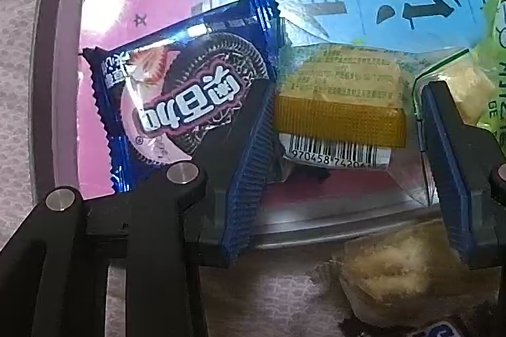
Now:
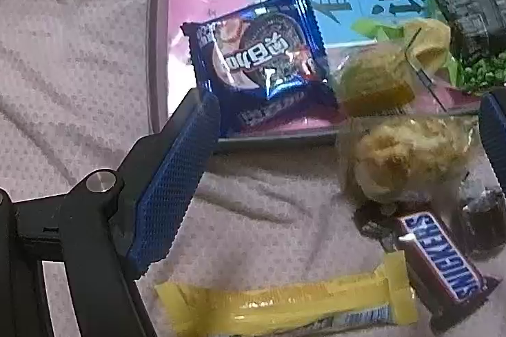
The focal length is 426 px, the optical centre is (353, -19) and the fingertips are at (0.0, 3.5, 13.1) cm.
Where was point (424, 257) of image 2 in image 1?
out of view
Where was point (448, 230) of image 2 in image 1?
out of view
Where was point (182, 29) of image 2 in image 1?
[84, 57]
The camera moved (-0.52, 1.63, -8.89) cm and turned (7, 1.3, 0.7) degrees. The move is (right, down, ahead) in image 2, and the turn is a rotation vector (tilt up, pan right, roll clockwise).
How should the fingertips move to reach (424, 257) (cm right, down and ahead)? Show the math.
Match in image 1: out of view, so can't triangulate
Estimated depth ≈ 16.8 cm
Right of the camera ≈ 3.4 cm
Down from the camera ≈ 12.9 cm
From the fingertips = (right, down, depth) − fingertips = (3.4, 12.9, 16.8) − (0.0, 3.5, 13.1) = (3.4, 9.4, 3.7) cm
Between the fingers? no
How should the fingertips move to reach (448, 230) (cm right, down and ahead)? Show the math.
Match in image 1: out of view, so can't triangulate
Estimated depth ≈ 18.2 cm
Right of the camera ≈ 4.7 cm
Down from the camera ≈ 12.3 cm
From the fingertips = (right, down, depth) − fingertips = (4.7, 12.3, 18.2) − (0.0, 3.5, 13.1) = (4.7, 8.8, 5.1) cm
Between the fingers? no
